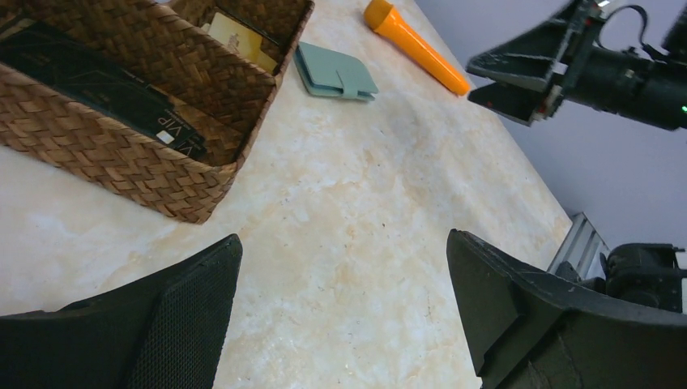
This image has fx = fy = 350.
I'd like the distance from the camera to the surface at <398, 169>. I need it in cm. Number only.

45.5

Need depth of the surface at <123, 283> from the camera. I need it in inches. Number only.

9.1

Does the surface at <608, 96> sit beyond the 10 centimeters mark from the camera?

Yes.

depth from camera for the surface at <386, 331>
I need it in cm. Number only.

33.0

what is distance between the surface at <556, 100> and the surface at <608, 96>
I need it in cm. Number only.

4.8

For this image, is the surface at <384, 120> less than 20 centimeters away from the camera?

No.

